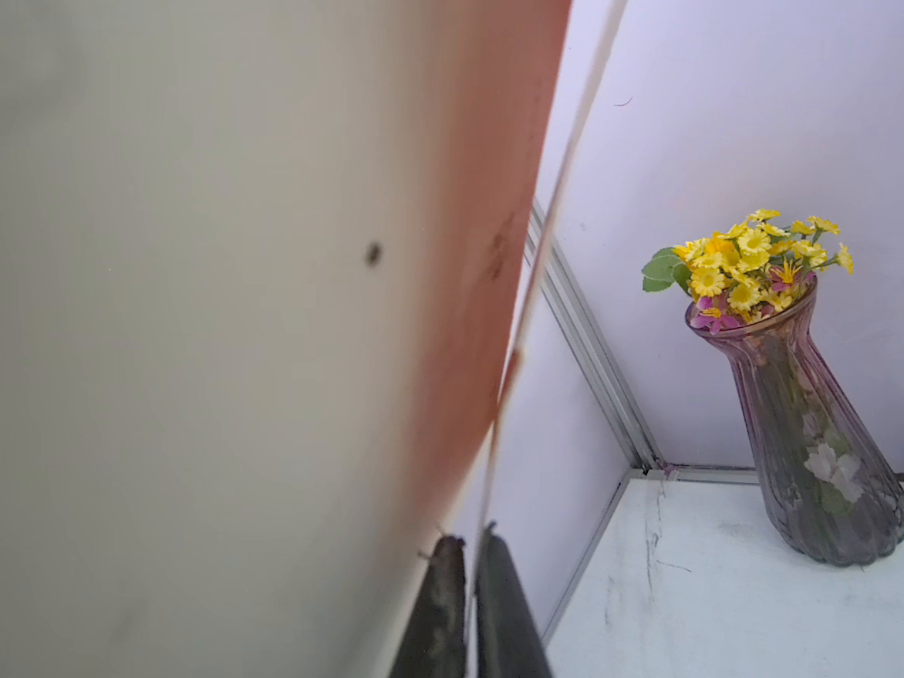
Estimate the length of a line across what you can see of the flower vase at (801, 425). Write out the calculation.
Physical span: about 21.1 cm
Edges: (757, 319), (860, 564)
Span in pixels = sqrt((860 - 757)^2 + (564 - 319)^2) = 266 px
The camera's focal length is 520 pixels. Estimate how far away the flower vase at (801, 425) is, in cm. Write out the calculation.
Distance = focal length * physical span / span in pixels = 520 * 21.1 / 266 = 41.2 cm
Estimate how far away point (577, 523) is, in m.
0.587
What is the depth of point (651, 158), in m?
0.509
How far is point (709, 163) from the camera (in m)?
0.480
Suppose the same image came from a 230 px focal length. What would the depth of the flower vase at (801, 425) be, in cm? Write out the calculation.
Distance = focal length * physical span / span in pixels = 230 * 21.1 / 266 = 18.2 cm
